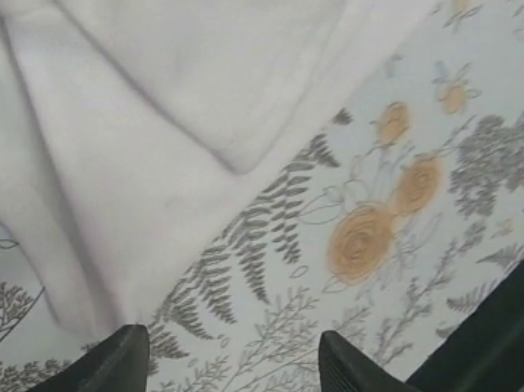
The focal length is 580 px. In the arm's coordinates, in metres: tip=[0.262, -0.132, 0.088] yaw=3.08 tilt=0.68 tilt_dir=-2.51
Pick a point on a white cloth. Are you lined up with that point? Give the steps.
White cloth: pixel (260, 71)
Going straight down, the gripper lands at: (118, 240)
Offset right in the picture ≈ 0.059 m
Offset up in the picture ≈ 0.055 m
Picture right, in the arm's axes = (cos(yaw), sin(yaw)) = (cos(3.08), sin(3.08)) = (-0.998, 0.062)
Picture up, in the arm's axes = (-sin(yaw), cos(yaw)) = (-0.062, -0.998)
Move = offset right * picture right + offset up * picture up = 0.059 * (-0.998, 0.062) + 0.055 * (-0.062, -0.998) = (-0.062, -0.051) m
New position = tip + move = (0.262, -0.132) + (-0.062, -0.051) = (0.200, -0.183) m
Distance to move = sqrt((-0.062)^2 + (-0.051)^2) = 0.080 m
Lined up (within 0.02 m)? 0.080 >= 0.02, so no
